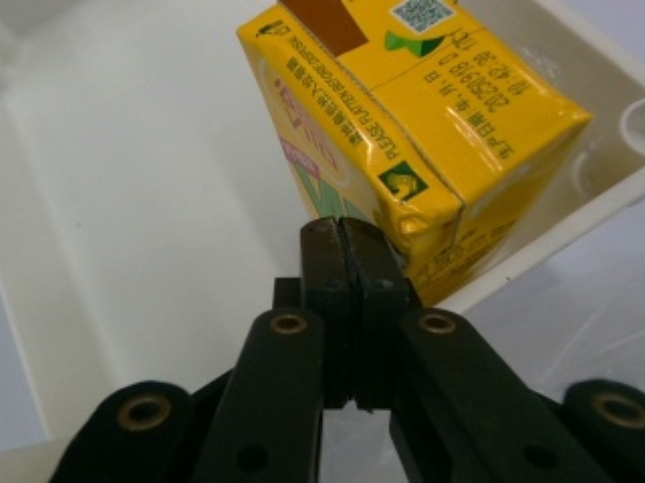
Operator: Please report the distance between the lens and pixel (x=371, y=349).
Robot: 7.5 centimetres
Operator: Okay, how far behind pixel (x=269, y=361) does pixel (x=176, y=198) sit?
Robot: 14.8 centimetres
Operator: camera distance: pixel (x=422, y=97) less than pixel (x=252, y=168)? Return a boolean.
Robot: True
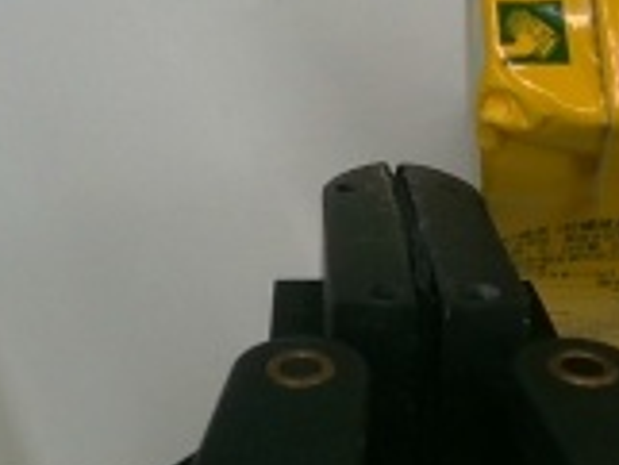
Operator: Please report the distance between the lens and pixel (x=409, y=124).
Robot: 19.4 centimetres
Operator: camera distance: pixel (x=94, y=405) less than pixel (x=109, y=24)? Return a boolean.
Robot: True
